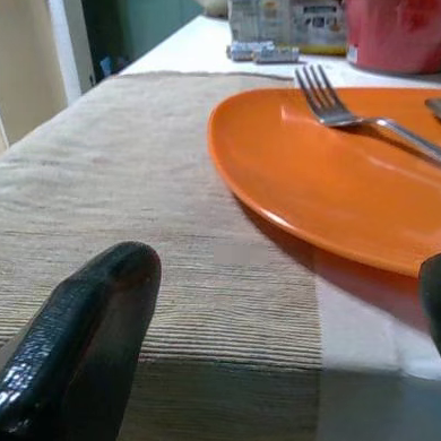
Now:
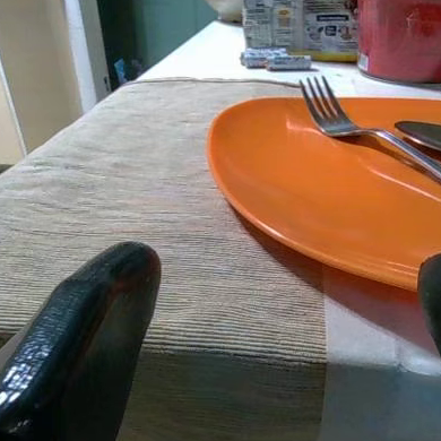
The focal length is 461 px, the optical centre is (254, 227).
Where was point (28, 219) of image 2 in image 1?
[0, 219]
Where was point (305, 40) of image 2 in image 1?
[293, 32]
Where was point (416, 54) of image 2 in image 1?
[406, 45]
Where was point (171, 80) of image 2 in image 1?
[154, 74]
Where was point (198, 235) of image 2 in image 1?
[182, 233]
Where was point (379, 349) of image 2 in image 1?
[377, 352]
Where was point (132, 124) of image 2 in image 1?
[114, 119]
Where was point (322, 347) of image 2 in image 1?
[317, 351]
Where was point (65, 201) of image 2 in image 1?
[40, 200]
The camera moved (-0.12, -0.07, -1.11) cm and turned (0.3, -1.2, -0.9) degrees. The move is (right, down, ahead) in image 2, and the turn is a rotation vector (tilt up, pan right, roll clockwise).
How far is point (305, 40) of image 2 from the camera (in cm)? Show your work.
In image 1: (293, 32)
Lens distortion: small
Corrected for the turn = (293, 32) rotated by (-0.3, 1.2, 0.9) degrees = (306, 35)
Disparity in y = 35 − 40 = -5 px, too small to triangulate
Estimated depth ≈ 48.7 cm
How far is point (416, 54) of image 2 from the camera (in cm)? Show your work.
In image 1: (406, 45)
Lens distortion: small
Corrected for the turn = (406, 45) rotated by (-0.3, 1.2, 0.9) degrees = (419, 49)
Disparity in y = 49 − 54 = -5 px, too small to triangulate
Estimated depth ≈ 39.6 cm
